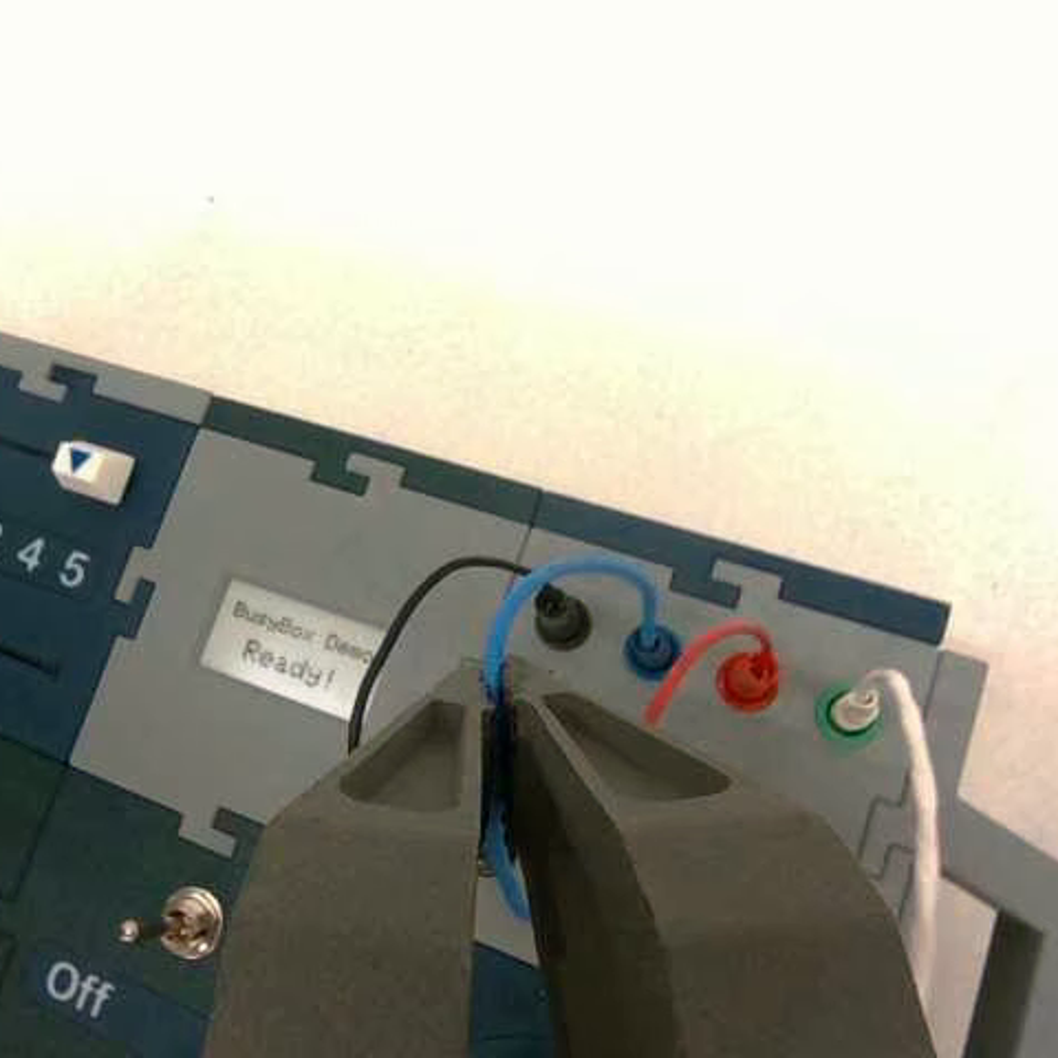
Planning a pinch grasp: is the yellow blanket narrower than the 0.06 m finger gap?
no yellow blanket in view
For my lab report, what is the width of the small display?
approximately 0.025 m
